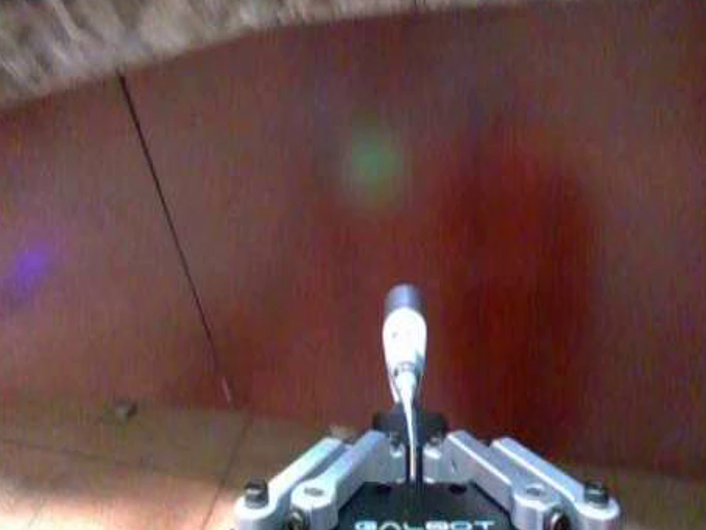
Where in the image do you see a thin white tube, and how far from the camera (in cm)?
405,339, 23 cm
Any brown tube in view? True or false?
False.
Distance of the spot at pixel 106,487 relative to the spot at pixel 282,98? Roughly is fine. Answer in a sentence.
The direct distance between the spot at pixel 282,98 and the spot at pixel 106,487 works out to 74 cm.
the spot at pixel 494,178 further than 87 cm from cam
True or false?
False.
